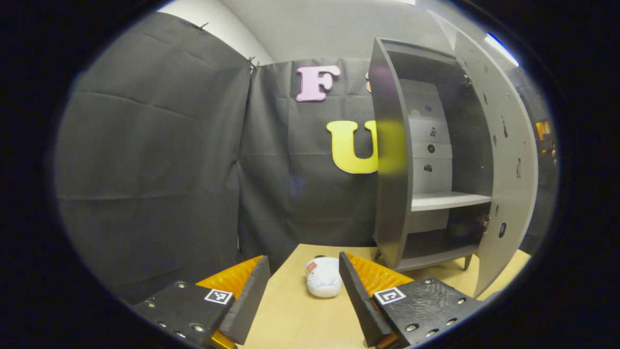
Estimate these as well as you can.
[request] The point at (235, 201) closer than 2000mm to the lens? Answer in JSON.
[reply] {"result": true}
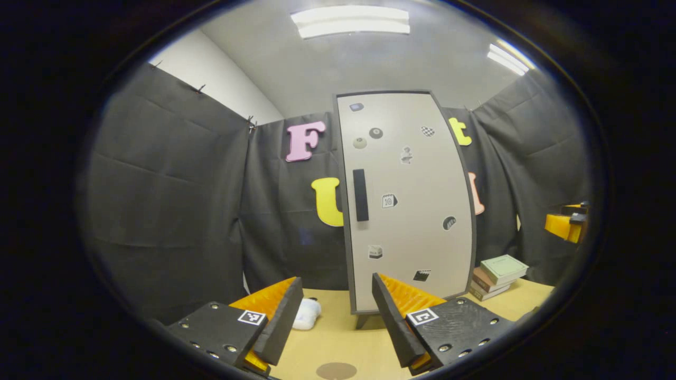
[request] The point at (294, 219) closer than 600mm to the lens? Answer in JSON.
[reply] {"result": false}
